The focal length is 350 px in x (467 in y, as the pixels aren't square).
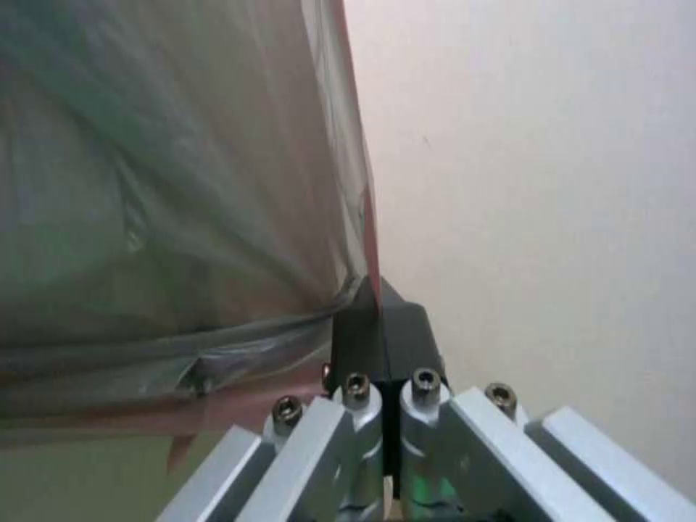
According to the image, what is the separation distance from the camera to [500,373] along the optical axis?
25.71 inches

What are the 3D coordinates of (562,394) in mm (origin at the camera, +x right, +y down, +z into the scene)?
(388, 177, 635)

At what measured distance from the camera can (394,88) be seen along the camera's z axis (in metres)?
0.632

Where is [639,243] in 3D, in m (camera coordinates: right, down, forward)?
(0.483, -0.024, 0.580)

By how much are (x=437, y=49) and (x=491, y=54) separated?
0.296 ft

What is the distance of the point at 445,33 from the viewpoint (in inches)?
23.75

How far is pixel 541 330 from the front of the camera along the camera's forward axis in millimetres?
629

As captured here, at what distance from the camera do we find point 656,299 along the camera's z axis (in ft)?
1.920

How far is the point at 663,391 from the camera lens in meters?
0.600

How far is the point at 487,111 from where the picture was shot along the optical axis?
23.79 inches

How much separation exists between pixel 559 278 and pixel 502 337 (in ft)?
0.404

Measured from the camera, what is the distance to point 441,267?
0.653 metres

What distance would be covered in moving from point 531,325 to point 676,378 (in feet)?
0.789

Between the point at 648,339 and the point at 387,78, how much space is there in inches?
22.11

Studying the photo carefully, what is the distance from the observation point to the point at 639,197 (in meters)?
0.572

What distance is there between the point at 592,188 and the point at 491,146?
0.562 feet

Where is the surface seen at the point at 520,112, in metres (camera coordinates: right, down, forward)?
(0.289, -0.191, 0.594)

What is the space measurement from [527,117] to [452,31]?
16.8 centimetres
